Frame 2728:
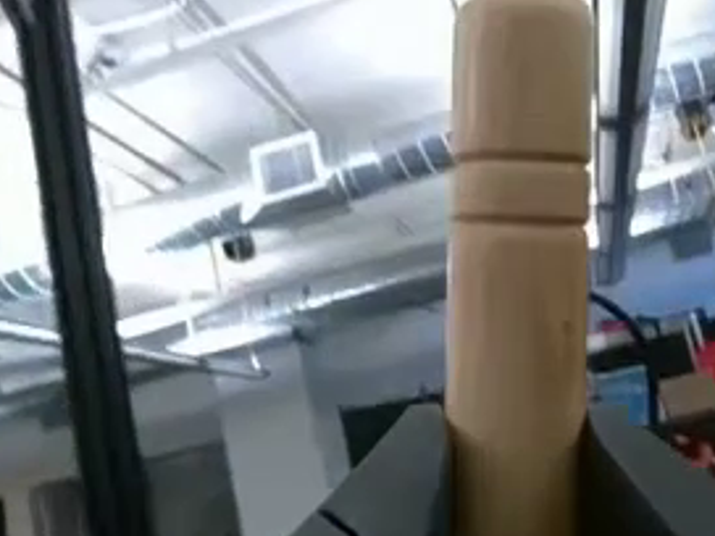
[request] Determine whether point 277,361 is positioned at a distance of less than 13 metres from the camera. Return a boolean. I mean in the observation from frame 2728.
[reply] True
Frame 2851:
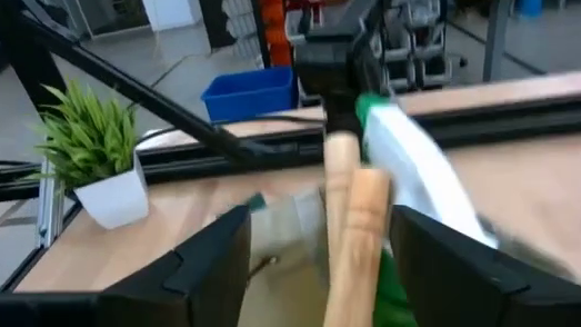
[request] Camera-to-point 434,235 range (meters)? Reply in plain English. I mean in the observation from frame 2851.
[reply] It's roughly 0.08 metres from the lens.
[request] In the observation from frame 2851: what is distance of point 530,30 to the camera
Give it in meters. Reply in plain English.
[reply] Roughly 3.41 metres from the viewpoint.
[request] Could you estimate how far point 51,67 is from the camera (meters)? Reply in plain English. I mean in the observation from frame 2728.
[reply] 0.67 metres from the camera.
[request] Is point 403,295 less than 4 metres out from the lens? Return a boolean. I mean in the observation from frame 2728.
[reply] False
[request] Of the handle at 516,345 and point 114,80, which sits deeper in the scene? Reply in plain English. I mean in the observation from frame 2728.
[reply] Looks like point 114,80.
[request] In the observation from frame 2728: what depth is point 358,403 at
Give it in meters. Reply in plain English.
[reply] Around 5.07 metres.
